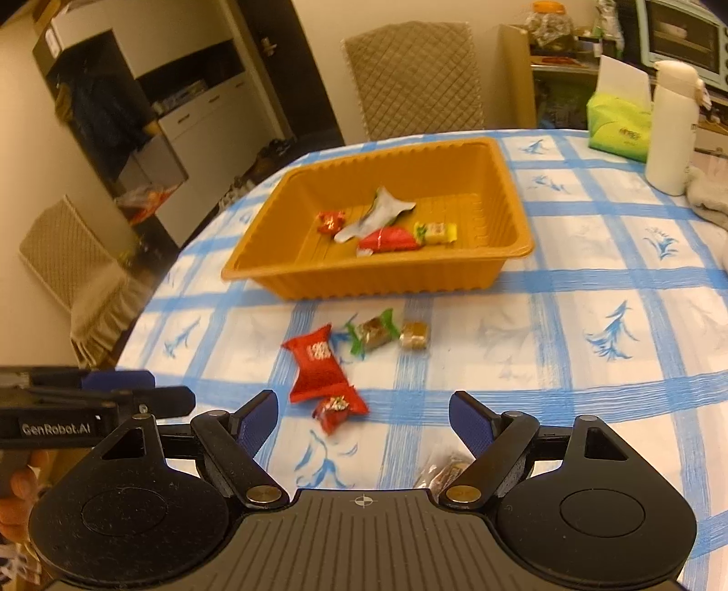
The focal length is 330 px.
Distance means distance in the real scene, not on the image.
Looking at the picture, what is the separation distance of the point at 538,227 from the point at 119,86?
8.031ft

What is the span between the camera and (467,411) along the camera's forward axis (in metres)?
0.111

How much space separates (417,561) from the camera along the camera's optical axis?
41 mm

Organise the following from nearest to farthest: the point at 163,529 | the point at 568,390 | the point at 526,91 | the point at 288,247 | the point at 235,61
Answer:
the point at 163,529 → the point at 568,390 → the point at 288,247 → the point at 526,91 → the point at 235,61

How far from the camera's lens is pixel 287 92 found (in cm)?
264.9

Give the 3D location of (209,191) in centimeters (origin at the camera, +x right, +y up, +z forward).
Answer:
(-112.6, 90.4, 220.0)

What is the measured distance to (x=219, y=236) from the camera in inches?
19.77

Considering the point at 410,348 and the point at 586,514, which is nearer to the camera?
the point at 586,514

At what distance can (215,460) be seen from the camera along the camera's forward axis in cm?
6.7

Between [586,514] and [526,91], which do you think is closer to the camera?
[586,514]

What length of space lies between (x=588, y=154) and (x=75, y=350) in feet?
6.620

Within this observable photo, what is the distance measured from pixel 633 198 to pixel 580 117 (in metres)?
1.015

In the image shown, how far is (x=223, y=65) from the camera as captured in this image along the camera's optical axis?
2.164 metres

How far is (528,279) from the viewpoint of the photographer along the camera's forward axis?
28.5 cm

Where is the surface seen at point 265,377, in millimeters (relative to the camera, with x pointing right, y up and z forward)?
(-89, -57, 298)

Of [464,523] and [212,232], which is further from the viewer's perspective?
[212,232]

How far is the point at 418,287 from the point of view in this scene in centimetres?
30.0

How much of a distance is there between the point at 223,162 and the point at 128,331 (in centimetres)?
151.9

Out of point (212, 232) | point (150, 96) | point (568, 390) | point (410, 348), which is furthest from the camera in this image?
point (150, 96)

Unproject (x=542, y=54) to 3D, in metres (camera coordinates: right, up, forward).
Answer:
(0.561, 0.818, 0.721)

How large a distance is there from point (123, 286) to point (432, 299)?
5.362 feet

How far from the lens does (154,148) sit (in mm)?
1768

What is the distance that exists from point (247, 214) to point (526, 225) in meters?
0.436
